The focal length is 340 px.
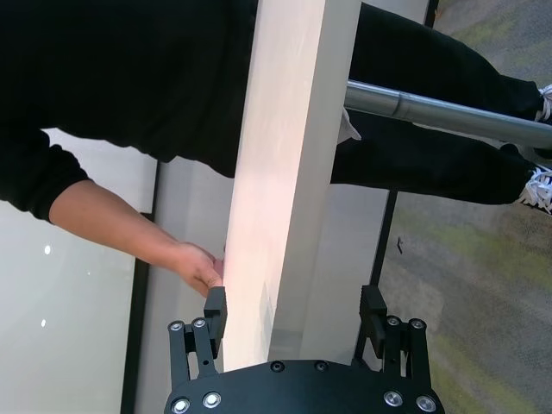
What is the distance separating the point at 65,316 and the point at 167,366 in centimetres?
45.0

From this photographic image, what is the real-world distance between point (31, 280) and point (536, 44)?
1.789 metres

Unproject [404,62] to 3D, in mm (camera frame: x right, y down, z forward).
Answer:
(246, -274, 622)

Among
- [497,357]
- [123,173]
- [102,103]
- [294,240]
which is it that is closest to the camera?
[294,240]

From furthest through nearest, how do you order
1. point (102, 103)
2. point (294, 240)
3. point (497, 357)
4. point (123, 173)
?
point (123, 173) → point (497, 357) → point (102, 103) → point (294, 240)

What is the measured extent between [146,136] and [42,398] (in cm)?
135.9

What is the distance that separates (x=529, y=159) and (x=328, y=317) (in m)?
0.995

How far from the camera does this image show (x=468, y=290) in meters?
1.035

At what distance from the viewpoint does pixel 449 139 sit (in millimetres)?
681

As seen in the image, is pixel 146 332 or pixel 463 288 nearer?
pixel 463 288

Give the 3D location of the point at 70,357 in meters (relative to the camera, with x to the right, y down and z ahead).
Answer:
(-0.792, 0.577, 1.316)

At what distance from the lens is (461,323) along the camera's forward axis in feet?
3.427

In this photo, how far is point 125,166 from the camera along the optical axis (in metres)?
1.220

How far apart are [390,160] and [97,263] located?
113.1 cm

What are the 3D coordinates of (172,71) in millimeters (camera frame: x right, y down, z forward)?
(-143, -201, 485)

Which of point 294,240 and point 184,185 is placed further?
point 184,185

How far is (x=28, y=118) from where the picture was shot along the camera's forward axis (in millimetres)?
508

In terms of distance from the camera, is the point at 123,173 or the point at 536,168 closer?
the point at 536,168

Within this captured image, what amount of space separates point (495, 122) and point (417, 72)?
12.12 inches

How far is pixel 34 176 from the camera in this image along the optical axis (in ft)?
1.674

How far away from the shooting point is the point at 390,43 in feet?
1.987

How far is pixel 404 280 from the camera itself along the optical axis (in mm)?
1344

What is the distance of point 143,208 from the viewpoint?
1.258 meters
